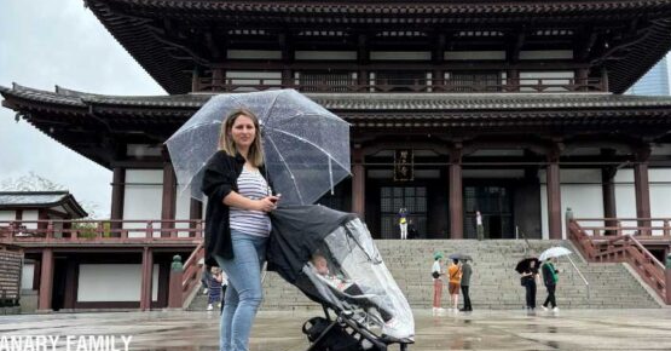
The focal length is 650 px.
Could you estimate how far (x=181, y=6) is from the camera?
72.0 ft

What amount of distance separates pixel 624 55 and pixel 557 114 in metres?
6.65

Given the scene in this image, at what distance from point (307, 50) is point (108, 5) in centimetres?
705

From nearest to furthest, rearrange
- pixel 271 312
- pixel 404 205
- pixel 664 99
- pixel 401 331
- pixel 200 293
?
pixel 401 331 → pixel 271 312 → pixel 200 293 → pixel 664 99 → pixel 404 205

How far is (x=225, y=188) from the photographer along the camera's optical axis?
3951 millimetres

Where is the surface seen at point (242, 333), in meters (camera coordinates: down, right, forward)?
(0.95, -0.56, 4.01)

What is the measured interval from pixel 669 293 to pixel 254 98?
14.8 m

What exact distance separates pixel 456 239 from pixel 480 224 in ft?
8.12

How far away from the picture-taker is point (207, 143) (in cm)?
508

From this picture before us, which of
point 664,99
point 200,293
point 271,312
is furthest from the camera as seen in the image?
point 664,99

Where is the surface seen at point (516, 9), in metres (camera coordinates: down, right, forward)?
(-5.68, 6.19, 21.78)

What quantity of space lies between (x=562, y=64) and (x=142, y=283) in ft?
54.4

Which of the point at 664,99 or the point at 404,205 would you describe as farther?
the point at 404,205

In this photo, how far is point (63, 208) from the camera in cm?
2678

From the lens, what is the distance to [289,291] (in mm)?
17012

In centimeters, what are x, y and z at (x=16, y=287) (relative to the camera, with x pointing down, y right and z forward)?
(333, -948, 2031)

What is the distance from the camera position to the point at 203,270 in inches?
699

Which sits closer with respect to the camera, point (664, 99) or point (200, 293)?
point (200, 293)

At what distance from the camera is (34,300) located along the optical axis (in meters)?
21.7

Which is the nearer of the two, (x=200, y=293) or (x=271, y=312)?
(x=271, y=312)

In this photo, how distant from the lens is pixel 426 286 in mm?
17578

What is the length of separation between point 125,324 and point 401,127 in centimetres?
1279

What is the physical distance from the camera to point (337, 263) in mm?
3972
